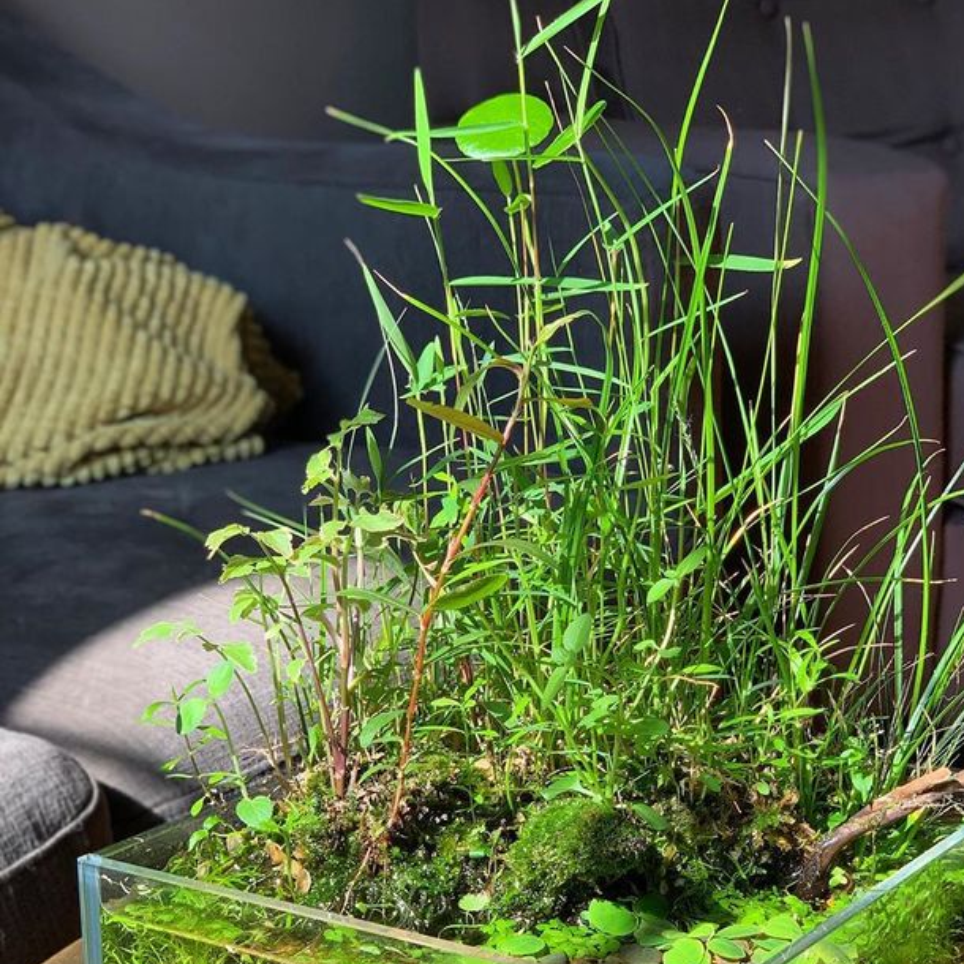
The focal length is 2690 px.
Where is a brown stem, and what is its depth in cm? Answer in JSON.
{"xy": [438, 590], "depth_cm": 99.0}
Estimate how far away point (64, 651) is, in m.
1.48
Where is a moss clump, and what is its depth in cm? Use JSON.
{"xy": [572, 862], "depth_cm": 101.6}
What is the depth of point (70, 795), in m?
1.34
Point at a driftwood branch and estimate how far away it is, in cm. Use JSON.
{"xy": [904, 806], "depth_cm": 105.0}
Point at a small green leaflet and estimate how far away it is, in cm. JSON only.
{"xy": [503, 127], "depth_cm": 96.5}
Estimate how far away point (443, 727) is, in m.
1.08
